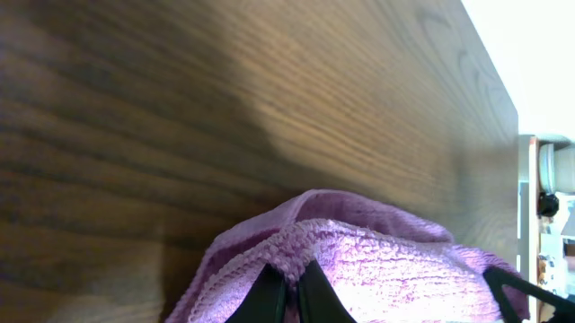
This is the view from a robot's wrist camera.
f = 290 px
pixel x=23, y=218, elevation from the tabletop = 0.0 cm
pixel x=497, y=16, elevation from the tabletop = 2.4 cm
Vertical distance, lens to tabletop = 11.6 cm
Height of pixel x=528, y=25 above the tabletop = 5.7 cm
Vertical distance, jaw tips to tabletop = 4.8 cm
